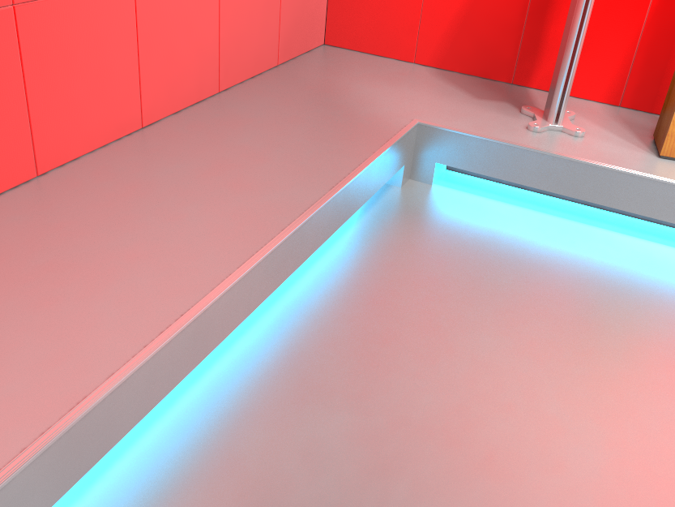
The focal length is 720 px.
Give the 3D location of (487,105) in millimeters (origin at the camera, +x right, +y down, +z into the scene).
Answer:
(652, -642, 3137)

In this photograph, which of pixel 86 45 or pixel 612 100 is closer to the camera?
pixel 86 45

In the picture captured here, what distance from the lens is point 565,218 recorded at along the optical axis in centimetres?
282

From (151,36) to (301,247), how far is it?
0.97 meters

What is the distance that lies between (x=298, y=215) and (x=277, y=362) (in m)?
0.45

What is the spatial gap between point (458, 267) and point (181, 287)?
1.04 metres

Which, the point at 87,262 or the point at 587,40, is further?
the point at 587,40

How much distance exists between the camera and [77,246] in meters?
1.86

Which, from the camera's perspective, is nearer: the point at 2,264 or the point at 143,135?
the point at 2,264

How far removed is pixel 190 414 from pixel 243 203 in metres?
0.69

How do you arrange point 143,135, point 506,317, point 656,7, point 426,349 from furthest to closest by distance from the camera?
point 656,7 → point 143,135 → point 506,317 → point 426,349

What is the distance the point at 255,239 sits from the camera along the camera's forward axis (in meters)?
1.97

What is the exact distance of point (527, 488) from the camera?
5.29 feet

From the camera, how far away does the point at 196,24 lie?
269cm

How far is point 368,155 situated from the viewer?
2544mm

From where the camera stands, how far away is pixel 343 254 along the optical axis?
7.98 feet

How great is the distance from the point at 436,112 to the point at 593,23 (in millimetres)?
854

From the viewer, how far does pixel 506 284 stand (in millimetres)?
2358

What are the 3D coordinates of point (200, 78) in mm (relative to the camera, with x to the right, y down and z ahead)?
(-535, -684, 2818)

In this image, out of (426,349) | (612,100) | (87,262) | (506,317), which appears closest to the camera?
(87,262)

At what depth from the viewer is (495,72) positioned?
3460 millimetres

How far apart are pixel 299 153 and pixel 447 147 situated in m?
0.69

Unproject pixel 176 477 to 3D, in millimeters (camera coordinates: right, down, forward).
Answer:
(-350, 485, 1552)
